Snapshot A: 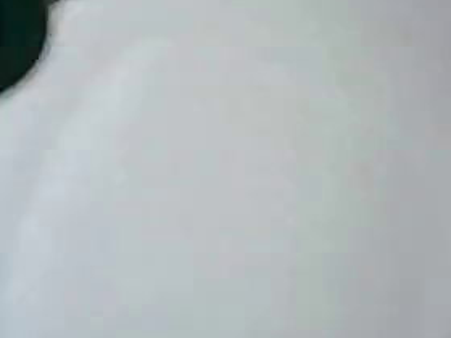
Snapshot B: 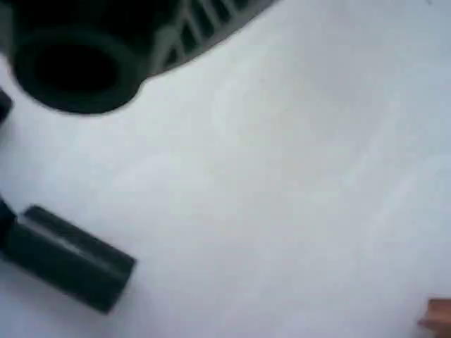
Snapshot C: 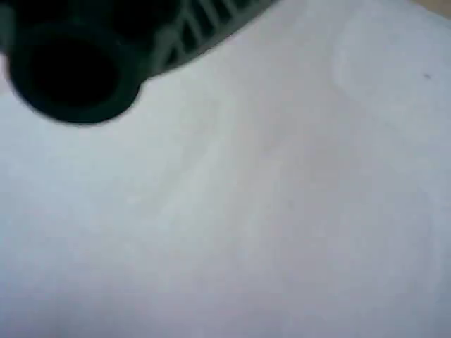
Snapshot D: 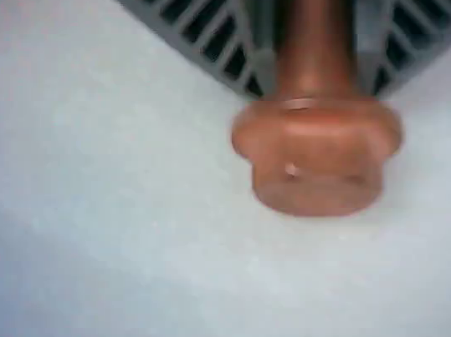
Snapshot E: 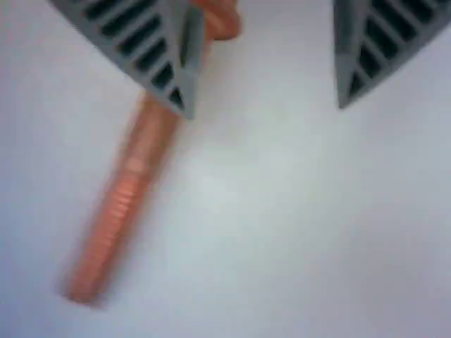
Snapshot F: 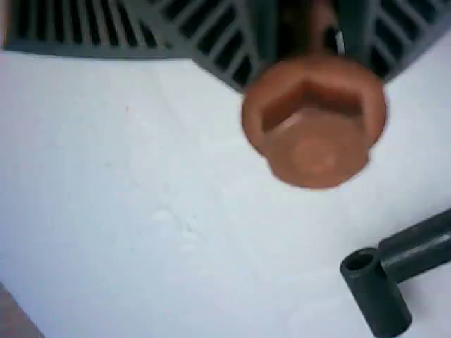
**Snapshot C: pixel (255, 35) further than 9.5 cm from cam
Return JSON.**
{"result": true}

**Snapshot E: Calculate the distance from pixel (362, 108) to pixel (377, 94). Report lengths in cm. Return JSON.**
{"result_cm": 0.9}

